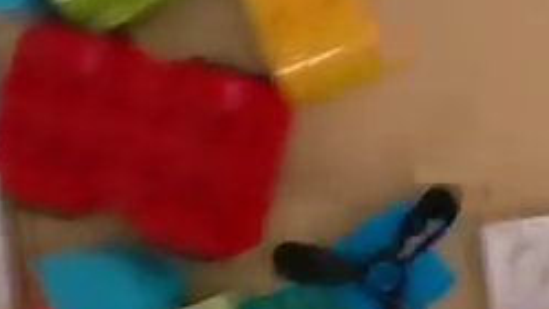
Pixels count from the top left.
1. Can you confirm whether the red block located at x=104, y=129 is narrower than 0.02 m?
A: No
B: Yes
A
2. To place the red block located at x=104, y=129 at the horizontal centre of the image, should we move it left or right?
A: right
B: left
A
